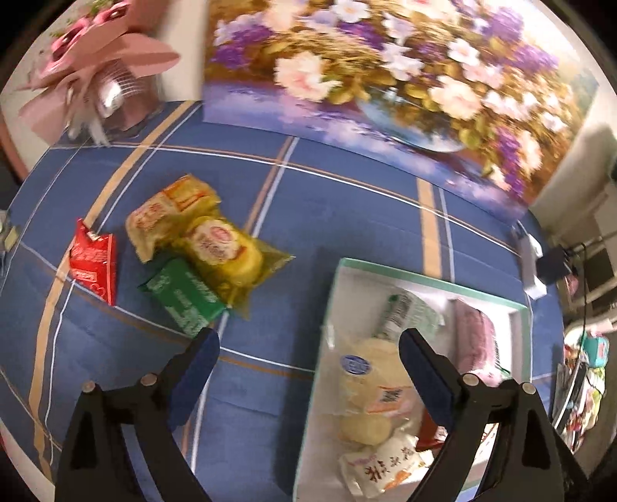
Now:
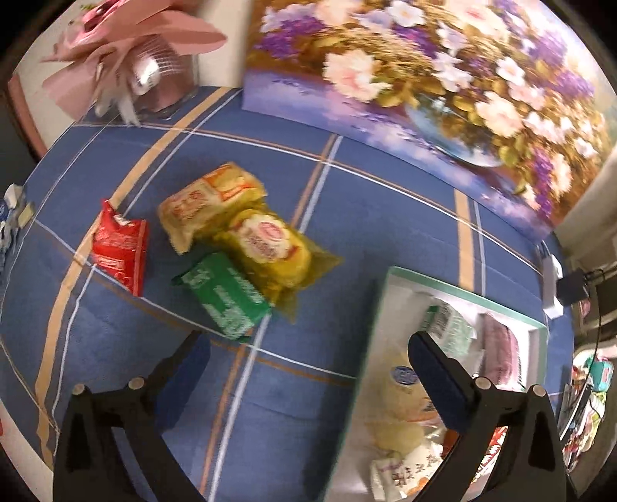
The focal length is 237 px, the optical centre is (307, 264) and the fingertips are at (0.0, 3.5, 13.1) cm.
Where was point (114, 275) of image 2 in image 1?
[89, 287]
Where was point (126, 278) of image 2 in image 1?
[100, 289]
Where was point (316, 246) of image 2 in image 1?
[268, 246]
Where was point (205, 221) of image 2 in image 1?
[165, 231]
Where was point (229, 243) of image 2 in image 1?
[185, 249]
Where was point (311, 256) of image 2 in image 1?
[261, 255]
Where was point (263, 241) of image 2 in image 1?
[213, 245]
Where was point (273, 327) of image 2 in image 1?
[231, 325]
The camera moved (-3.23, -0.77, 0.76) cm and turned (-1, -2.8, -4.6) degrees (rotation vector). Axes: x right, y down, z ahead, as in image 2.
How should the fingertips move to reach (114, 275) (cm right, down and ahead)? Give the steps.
Match in image 1: (89, 287)
Lens distortion: too large to triangulate
Depth by eye ≈ 15.7 cm
Right of the camera ≈ -17.0 cm
Down from the camera ≈ 0.9 cm
From the fingertips = (right, down, depth) − fingertips = (-17.0, 0.9, 15.7) − (0.0, 3.5, 13.1) = (-17.0, -2.6, 2.6) cm
Between the fingers? no
